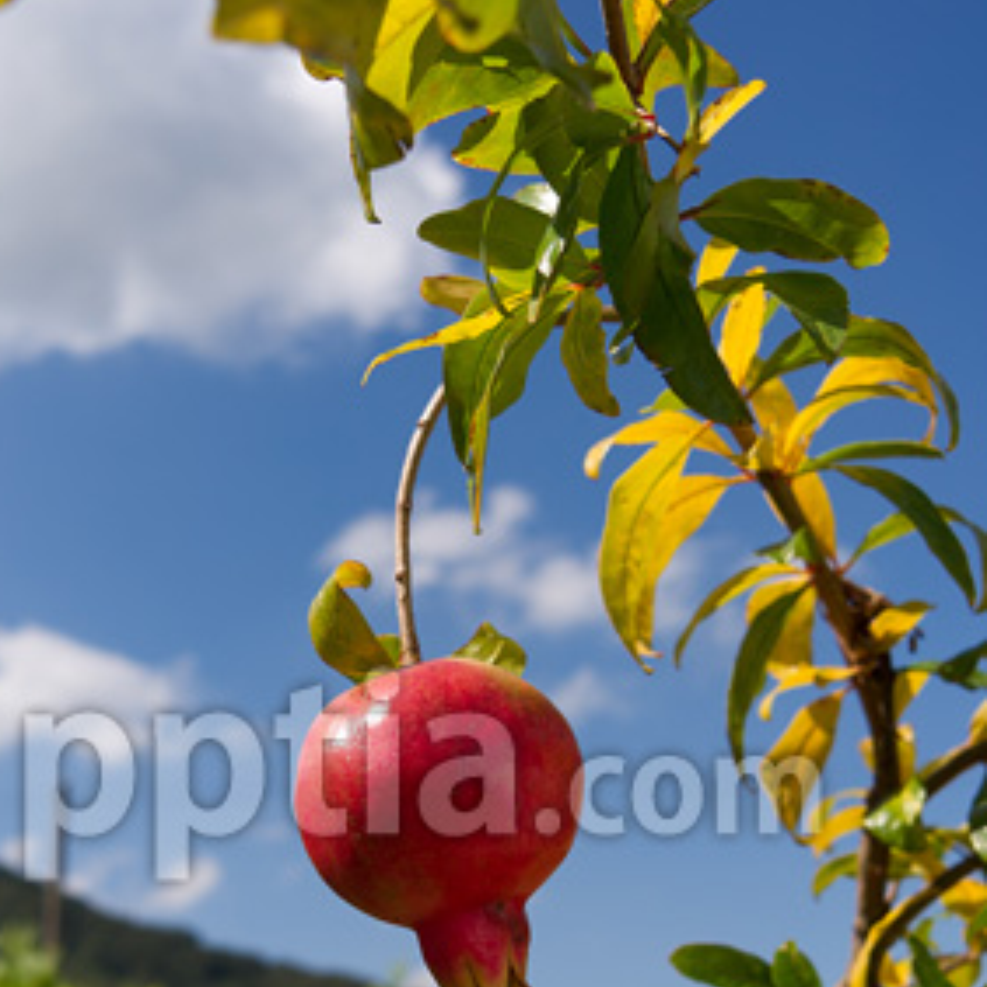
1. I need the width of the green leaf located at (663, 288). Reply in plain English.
0.018 metres or so.
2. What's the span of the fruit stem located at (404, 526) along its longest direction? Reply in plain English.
Around 0.074 metres, longest side.
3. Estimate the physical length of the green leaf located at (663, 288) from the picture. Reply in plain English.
My estimate is 0.066 metres.
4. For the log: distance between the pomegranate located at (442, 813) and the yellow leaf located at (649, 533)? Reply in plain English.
Around 0.231 metres.
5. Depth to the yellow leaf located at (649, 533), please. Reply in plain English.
Its depth is about 0.771 metres.
